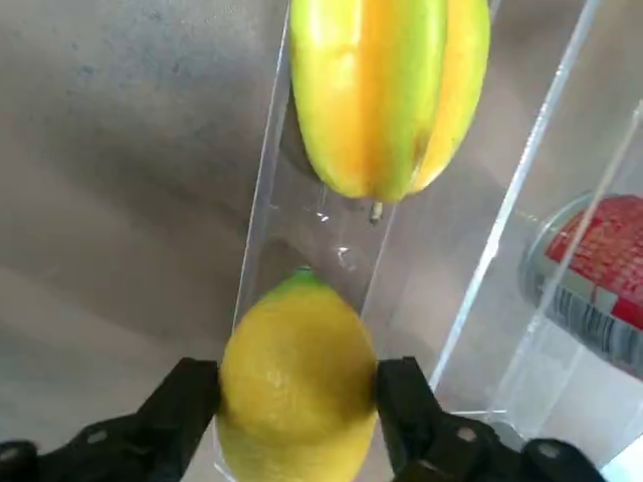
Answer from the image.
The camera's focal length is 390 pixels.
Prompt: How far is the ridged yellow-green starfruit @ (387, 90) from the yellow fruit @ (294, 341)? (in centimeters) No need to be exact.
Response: It's about 9 centimeters.

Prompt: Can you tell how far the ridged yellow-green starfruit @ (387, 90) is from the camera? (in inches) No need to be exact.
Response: Depth: 5 inches.

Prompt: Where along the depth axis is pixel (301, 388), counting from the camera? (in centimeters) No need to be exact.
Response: Estimated at 12 centimeters.

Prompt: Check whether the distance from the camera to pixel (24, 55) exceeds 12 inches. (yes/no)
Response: no

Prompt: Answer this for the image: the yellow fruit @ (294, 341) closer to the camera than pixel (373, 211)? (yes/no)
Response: yes

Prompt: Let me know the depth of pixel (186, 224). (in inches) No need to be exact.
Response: Looks like 7 inches.

